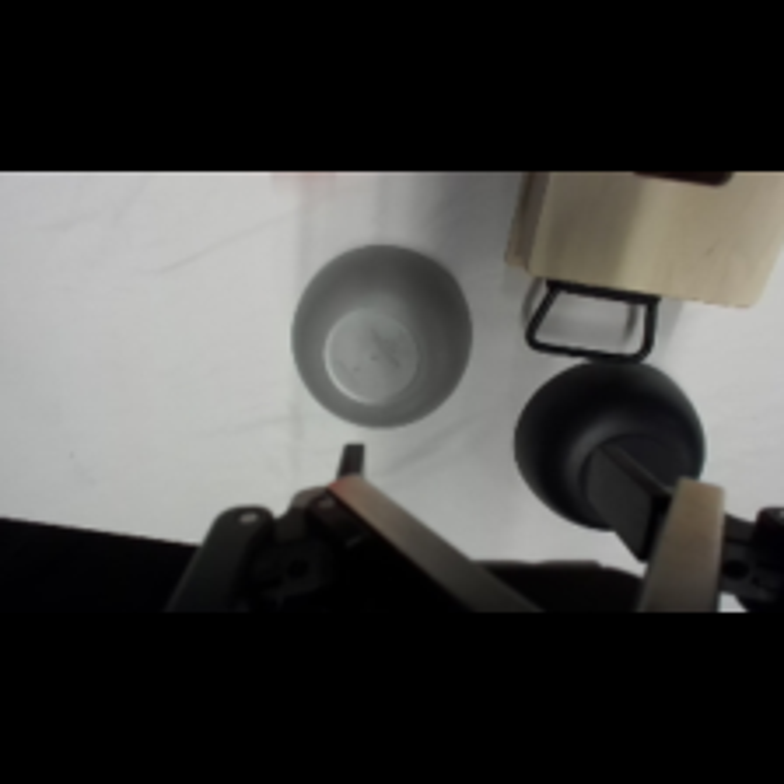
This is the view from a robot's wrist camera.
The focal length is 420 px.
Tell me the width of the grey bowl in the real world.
6.2 inches wide.
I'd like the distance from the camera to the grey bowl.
14.0 inches, roughly.
